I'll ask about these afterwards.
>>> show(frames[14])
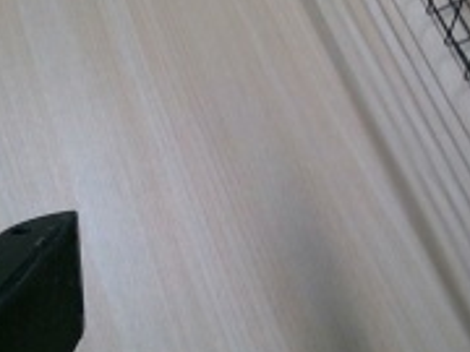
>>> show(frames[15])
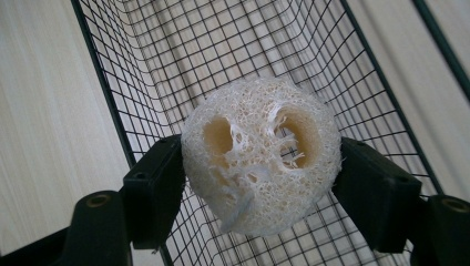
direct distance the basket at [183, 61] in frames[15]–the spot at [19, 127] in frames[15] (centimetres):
17.0
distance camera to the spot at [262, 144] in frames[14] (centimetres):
19.3
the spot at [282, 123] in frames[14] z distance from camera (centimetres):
19.4
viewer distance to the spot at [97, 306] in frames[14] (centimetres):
18.6
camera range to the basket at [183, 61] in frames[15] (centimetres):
22.0
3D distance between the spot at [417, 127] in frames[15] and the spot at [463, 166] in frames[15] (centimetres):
4.5
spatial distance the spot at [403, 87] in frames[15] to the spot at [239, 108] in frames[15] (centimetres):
18.5
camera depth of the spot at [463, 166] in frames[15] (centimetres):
19.1
